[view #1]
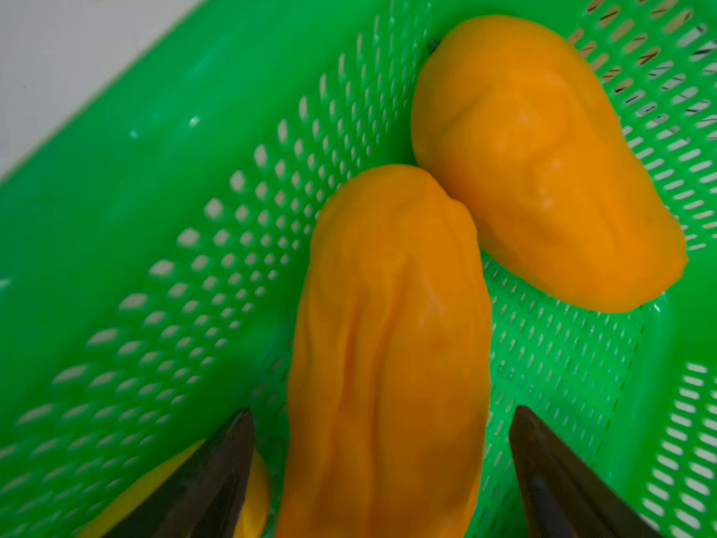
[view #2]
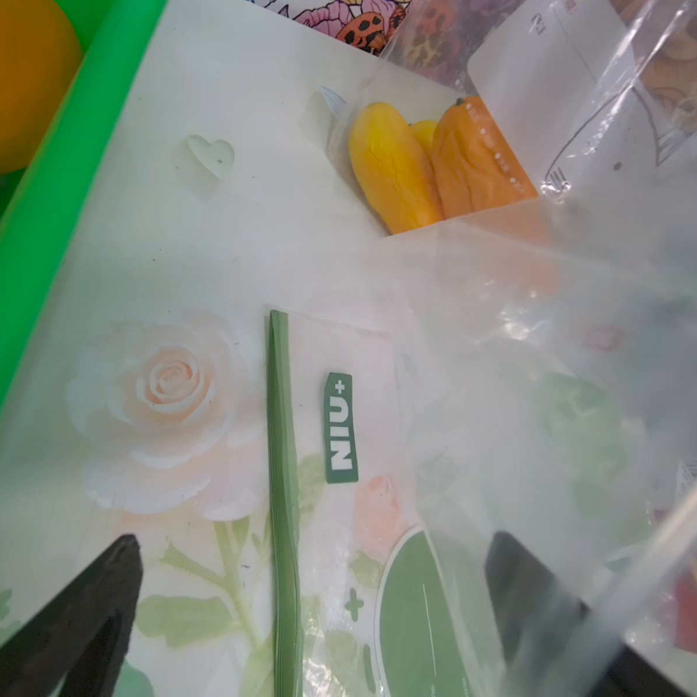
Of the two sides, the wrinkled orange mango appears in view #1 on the right.
